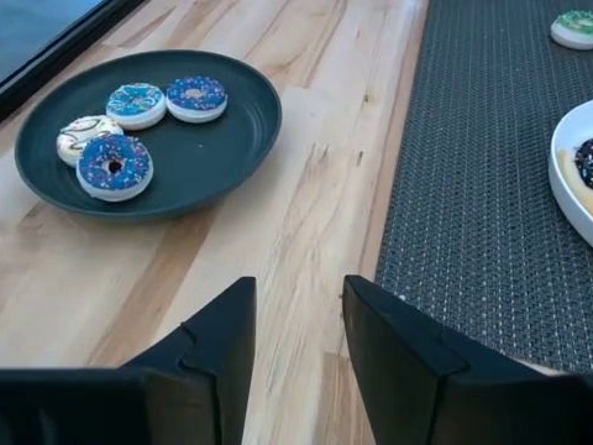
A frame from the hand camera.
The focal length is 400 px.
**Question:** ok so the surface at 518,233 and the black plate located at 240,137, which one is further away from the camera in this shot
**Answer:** The more distant is the black plate located at 240,137.

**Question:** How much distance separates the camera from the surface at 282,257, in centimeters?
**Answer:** Roughly 24.5 cm from the viewpoint.

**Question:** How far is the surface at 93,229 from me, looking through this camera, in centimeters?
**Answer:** That's 25.6 cm.

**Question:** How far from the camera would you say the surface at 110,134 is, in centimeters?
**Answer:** It's roughly 27.3 cm from the lens.

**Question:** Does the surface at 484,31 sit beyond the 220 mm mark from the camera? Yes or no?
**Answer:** yes

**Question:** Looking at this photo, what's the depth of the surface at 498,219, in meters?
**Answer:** Depth: 0.267 m.

